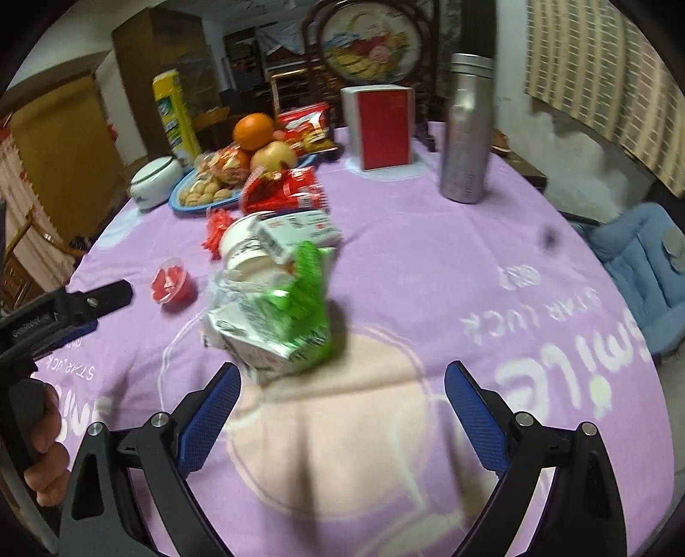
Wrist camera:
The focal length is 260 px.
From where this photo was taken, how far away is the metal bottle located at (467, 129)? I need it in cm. 25.3 centimetres
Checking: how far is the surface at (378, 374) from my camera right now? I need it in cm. 19.2 centimetres
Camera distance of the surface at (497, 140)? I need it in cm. 101.8 centimetres
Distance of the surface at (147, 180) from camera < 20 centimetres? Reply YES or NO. NO
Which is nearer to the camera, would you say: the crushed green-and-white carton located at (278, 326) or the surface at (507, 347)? the crushed green-and-white carton located at (278, 326)
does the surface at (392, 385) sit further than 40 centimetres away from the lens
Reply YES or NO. NO
